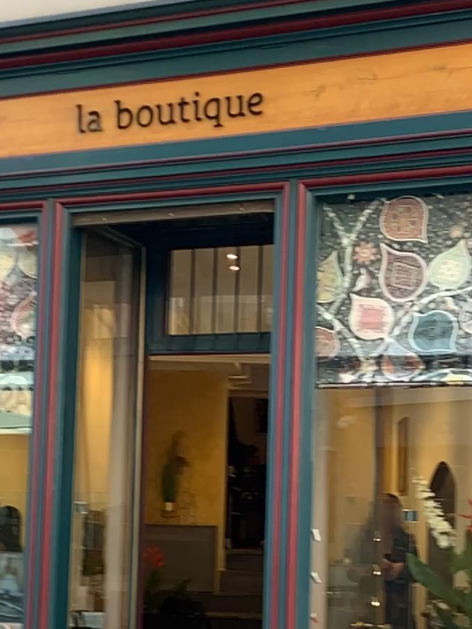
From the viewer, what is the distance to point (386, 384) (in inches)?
172

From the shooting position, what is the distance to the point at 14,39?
4806mm

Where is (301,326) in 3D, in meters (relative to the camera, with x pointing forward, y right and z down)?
(4.32, 0.25, 0.05)

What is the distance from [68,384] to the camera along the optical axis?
472 centimetres

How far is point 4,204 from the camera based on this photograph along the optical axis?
488 centimetres

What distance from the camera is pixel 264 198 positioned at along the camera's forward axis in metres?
4.49

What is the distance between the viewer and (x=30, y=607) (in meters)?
4.56

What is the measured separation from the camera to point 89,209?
186 inches

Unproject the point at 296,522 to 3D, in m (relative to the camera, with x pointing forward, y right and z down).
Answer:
(4.20, 0.23, 0.78)

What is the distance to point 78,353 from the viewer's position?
15.7 feet

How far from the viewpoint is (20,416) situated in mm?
4891
